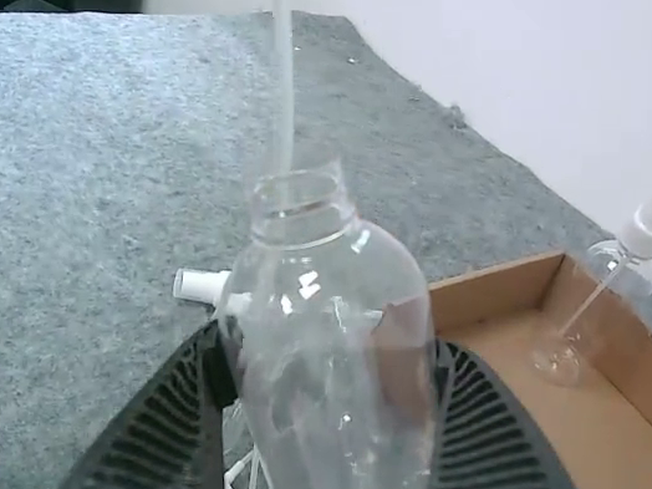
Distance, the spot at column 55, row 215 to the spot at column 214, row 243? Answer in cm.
10.2 centimetres
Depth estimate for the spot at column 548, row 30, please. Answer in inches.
That's 20.1 inches.
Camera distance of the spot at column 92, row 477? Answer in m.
It's roughly 0.085 metres from the lens.
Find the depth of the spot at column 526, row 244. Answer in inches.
It's 18.4 inches away.
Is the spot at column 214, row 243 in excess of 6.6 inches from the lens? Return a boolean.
true
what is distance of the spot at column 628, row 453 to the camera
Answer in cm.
I'd estimate 32.9 centimetres.
